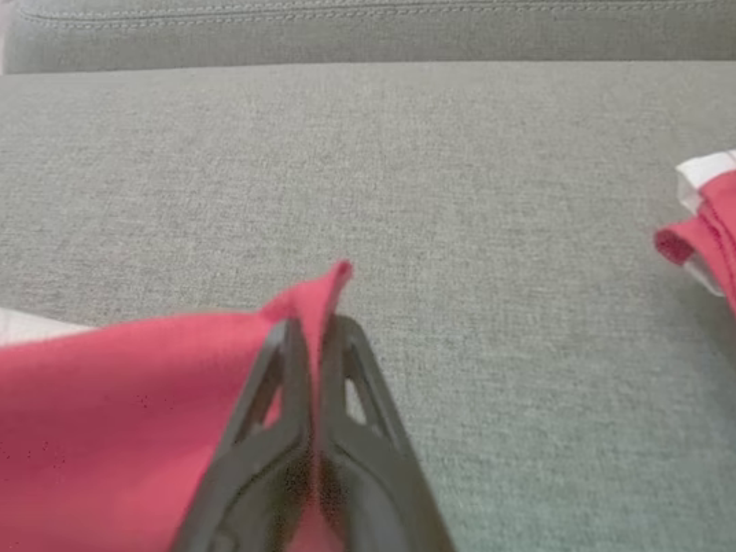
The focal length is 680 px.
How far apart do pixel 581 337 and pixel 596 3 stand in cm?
30.5

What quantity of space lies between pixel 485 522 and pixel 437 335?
52mm

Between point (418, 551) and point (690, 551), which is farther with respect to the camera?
point (690, 551)

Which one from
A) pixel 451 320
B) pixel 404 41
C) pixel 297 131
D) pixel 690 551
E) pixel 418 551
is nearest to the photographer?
pixel 418 551

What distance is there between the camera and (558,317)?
19.1 centimetres

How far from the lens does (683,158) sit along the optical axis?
0.811ft

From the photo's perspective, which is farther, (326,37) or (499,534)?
(326,37)

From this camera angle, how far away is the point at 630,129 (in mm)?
263

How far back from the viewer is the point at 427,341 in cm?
18.5

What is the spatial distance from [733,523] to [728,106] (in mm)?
185

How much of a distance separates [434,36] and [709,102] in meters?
0.19

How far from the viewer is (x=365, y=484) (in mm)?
73

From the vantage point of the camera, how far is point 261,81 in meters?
0.30

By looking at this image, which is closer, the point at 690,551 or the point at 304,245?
the point at 690,551

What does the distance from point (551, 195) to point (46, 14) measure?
383 millimetres

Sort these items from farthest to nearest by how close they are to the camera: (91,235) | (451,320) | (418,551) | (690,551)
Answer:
(91,235) > (451,320) > (690,551) > (418,551)

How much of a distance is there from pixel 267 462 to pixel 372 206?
156 mm

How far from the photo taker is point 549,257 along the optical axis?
207 mm

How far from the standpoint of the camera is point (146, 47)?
43.6 centimetres

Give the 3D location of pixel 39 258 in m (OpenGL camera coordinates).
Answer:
(-0.105, 0.006, -0.208)

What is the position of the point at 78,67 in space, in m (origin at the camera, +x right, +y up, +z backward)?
(-0.195, 0.141, -0.443)

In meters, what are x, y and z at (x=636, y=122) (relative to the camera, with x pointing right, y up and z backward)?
(0.101, 0.058, -0.267)

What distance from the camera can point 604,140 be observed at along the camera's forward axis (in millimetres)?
256
